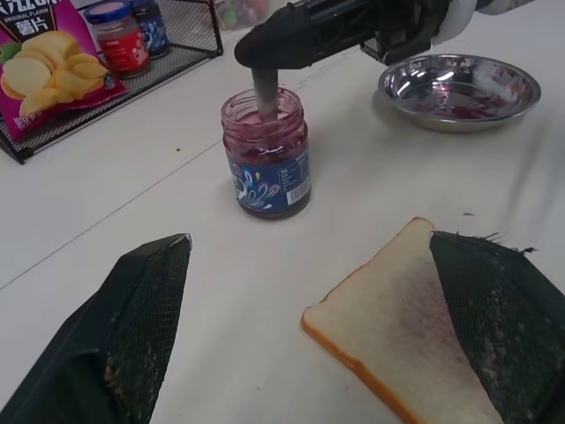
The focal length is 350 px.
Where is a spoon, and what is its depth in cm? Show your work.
Pixel: (264, 94)
Edges: (255, 93), (277, 93)
Apparent span = 277 - 255 = 22 px
Physical span ≈ 1.4 cm
Depth = focal length × physical span / apparent span = 350 × 1.4 / 22 = 22.3 cm
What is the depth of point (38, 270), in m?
0.246
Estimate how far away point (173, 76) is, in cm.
46.4
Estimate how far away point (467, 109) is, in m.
0.330
